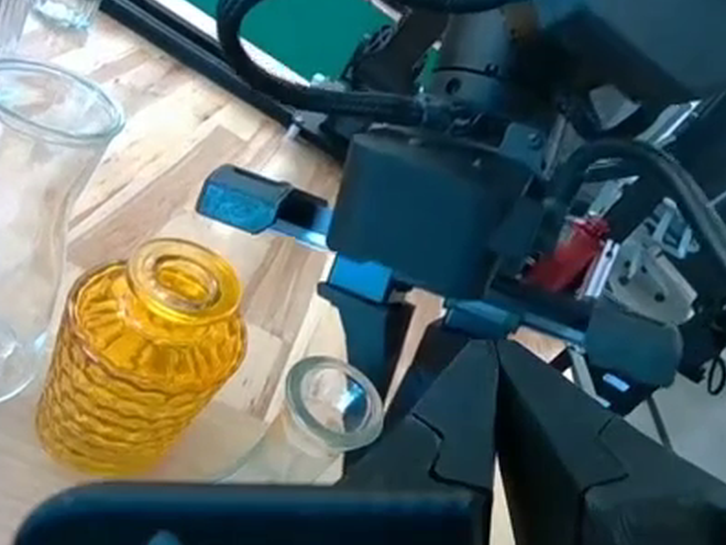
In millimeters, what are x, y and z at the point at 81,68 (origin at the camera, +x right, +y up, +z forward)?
(-265, 194, 601)

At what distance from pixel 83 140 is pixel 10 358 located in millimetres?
137

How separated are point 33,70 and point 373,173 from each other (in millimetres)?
137

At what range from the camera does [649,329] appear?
190mm

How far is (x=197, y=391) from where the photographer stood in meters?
0.253

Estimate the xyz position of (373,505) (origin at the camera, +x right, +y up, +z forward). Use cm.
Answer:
(0.1, -1.4, 3.5)

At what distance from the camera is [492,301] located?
0.210 meters

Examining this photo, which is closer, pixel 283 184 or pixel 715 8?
pixel 715 8

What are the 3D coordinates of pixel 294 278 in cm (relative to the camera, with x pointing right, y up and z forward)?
(-5.8, -0.5, 53.7)

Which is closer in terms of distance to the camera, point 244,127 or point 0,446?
point 0,446

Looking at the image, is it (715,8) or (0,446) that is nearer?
(715,8)

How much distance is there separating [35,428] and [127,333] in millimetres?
86

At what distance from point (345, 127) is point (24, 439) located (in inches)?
20.99

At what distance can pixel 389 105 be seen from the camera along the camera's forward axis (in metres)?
0.206

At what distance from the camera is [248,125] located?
69.8cm

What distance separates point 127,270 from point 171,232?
266 mm

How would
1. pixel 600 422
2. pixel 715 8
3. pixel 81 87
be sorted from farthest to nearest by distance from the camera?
1. pixel 81 87
2. pixel 715 8
3. pixel 600 422

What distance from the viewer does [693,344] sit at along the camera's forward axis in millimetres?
834

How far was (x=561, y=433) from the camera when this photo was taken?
0.067m

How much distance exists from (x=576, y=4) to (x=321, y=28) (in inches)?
63.44

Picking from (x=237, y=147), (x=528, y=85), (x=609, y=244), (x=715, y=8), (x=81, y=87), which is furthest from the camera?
(x=609, y=244)

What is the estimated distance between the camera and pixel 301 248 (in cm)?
57.3

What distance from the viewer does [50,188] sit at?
9.29 inches
